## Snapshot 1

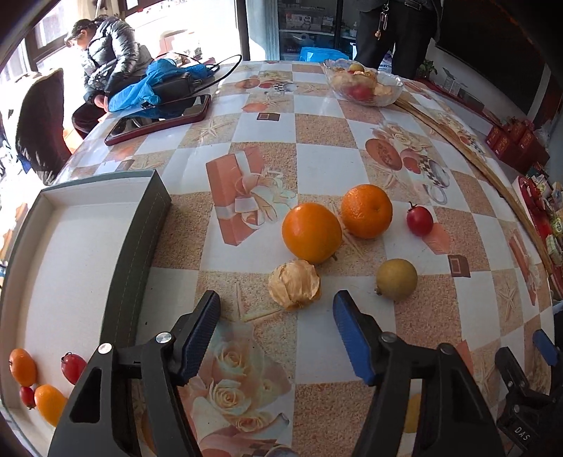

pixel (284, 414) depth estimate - 0.090 m
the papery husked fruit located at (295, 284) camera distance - 0.107 m
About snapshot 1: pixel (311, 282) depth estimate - 0.108 m
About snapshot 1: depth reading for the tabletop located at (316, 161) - 0.182 m
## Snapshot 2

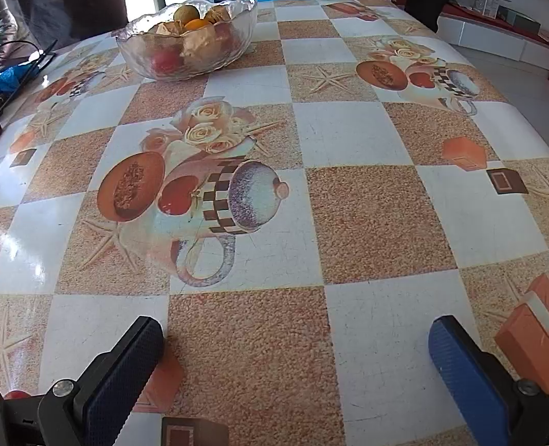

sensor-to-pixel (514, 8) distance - 1.244 m
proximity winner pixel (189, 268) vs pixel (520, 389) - Pixel (520, 389)
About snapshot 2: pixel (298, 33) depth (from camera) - 0.319 m
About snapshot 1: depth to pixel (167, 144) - 0.205 m
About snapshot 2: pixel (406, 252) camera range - 0.143 m
